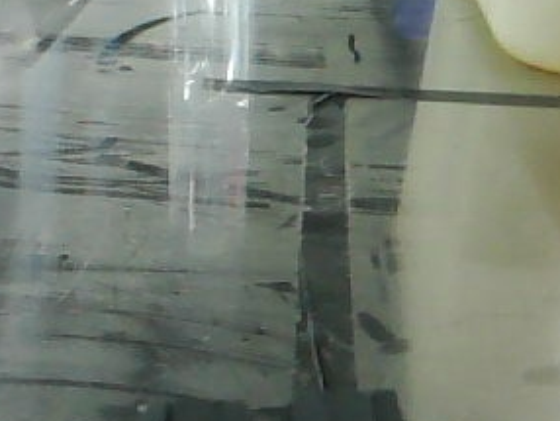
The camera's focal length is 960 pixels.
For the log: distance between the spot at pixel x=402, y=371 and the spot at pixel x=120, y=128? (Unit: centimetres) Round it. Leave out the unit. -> 19
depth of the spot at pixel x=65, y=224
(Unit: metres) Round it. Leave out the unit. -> 0.31
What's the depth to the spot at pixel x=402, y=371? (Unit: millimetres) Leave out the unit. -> 251
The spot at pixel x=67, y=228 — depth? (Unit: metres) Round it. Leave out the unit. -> 0.31
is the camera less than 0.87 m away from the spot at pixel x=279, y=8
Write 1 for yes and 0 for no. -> 1
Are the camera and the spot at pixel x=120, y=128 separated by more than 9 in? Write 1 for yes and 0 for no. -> 1
